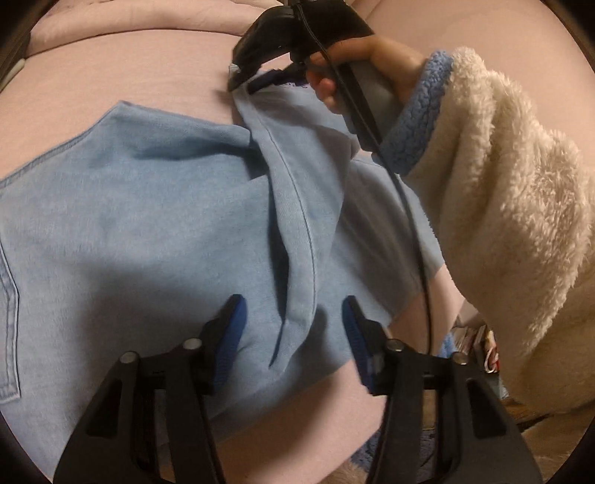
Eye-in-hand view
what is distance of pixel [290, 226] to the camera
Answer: 12.7 centimeters.
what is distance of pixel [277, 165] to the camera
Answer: 13.7 centimeters.
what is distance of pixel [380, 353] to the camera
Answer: 7.2 centimeters.
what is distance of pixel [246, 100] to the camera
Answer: 16.2 centimeters.
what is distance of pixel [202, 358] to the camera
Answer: 6.6 centimeters.
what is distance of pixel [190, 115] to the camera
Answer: 12.8 centimeters.
